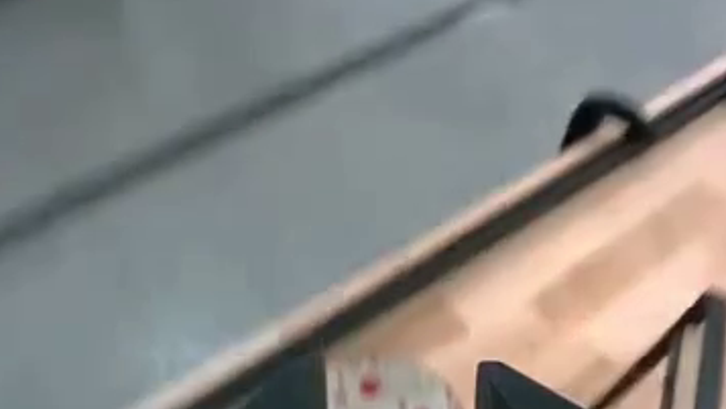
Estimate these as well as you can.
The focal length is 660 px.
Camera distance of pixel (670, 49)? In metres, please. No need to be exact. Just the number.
2.10
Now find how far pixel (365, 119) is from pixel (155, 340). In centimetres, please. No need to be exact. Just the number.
85
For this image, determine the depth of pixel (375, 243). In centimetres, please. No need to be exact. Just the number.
163
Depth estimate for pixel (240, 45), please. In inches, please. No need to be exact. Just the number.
83
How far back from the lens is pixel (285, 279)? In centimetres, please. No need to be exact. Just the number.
157
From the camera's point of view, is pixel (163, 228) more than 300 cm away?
Nope.
